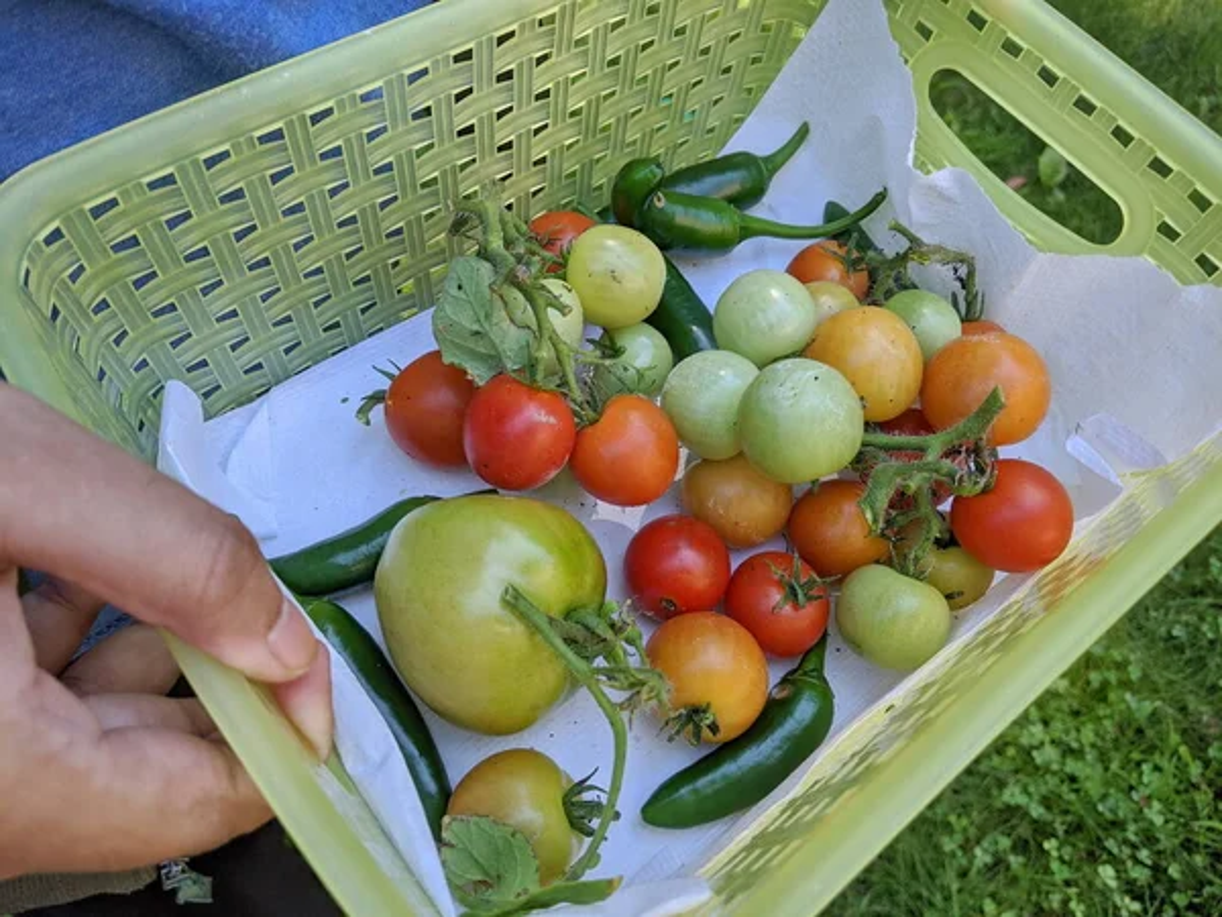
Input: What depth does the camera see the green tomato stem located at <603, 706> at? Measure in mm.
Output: About 414 mm from the camera.
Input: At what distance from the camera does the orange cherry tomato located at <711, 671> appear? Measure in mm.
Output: Roughly 452 mm from the viewpoint.
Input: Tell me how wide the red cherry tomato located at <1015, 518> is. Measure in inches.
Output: It measures about 1.3 in.
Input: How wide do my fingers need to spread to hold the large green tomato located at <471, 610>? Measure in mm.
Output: It measures about 59 mm.
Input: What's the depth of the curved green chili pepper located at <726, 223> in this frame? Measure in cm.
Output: 52.9 cm, roughly.
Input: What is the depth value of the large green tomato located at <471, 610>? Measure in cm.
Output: I'd estimate 43.0 cm.
